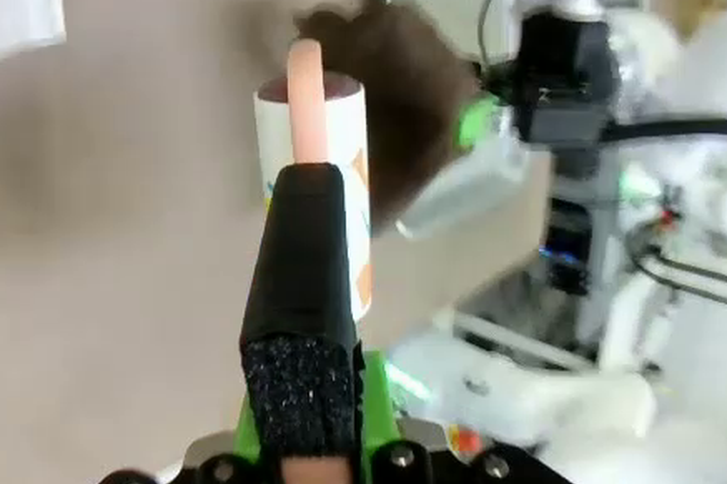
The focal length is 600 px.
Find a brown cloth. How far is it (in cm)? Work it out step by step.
Pixel: (420, 85)
Edges: (370, 5), (433, 175)
Size in pixels = sqrt((433 - 370)**2 + (175 - 5)**2) = 181 px
Physical size ~ 11.0 cm
Distance = focal length * physical size / size in pixels = 600 * 11.0 / 181 = 36.5 cm
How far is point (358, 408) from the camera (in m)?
0.118
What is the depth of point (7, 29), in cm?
26.4
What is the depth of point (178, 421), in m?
0.483
